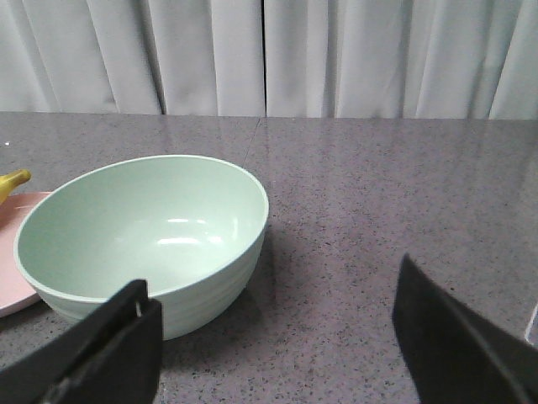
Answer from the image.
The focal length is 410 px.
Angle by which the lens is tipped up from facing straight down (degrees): 57 degrees
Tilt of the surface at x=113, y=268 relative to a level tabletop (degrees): 33 degrees
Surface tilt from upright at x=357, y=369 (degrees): 90 degrees
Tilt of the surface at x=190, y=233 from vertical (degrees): 50 degrees
